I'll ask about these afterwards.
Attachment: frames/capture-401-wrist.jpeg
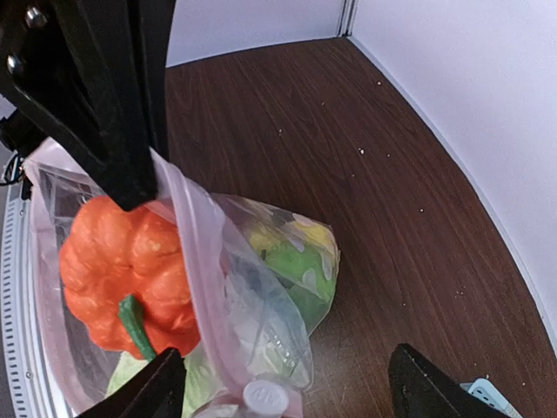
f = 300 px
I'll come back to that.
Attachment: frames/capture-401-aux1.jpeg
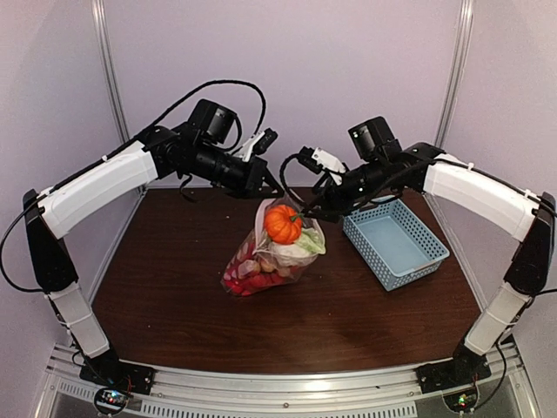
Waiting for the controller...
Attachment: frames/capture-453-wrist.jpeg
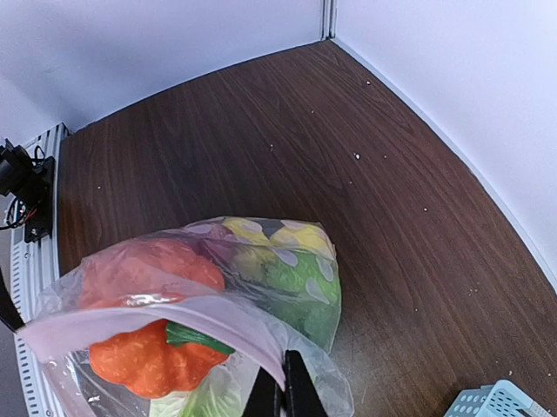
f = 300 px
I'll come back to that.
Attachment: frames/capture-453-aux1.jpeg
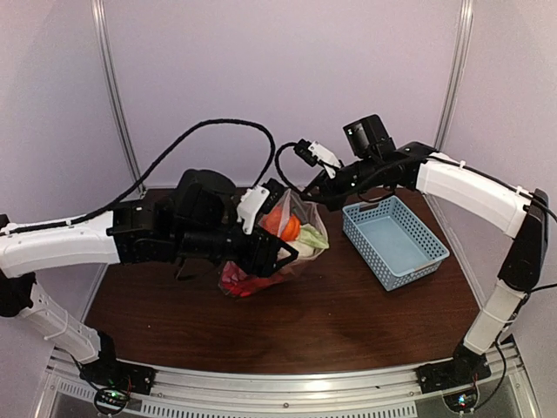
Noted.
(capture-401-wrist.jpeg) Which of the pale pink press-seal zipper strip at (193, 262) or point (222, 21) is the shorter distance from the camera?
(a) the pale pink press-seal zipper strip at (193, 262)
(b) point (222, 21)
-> (a)
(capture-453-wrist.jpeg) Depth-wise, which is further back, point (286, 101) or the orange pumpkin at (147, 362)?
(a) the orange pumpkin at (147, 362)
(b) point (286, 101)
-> (b)
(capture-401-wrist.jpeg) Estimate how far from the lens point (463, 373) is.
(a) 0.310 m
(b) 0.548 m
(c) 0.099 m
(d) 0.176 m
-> (a)
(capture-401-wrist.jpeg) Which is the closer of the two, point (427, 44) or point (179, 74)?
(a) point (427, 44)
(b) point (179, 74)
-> (a)
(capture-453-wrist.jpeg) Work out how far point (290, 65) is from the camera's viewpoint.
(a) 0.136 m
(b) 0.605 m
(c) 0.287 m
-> (b)
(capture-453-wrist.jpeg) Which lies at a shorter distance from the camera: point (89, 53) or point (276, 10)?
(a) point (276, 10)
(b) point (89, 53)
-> (b)
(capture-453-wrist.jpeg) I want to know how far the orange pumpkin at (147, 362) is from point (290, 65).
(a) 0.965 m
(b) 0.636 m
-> (b)
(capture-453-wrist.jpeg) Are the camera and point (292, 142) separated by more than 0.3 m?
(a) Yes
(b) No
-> (a)
